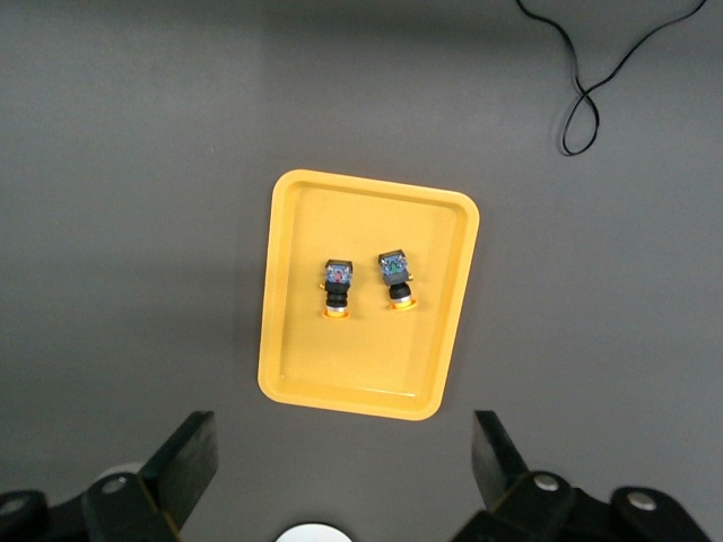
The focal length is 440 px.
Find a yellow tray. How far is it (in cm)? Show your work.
Location: (377, 361)
Opposite edges: (346, 410), (380, 181)
Size in pixels = sqrt((380 - 346)^2 + (410 - 181)^2) = 232 px
True size: about 33.2 cm
Distance = focal length * true size / size in pixels = 440 * 33.2 / 232 = 63.0 cm
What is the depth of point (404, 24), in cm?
52.5
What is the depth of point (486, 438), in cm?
12.9
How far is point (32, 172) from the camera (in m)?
0.585
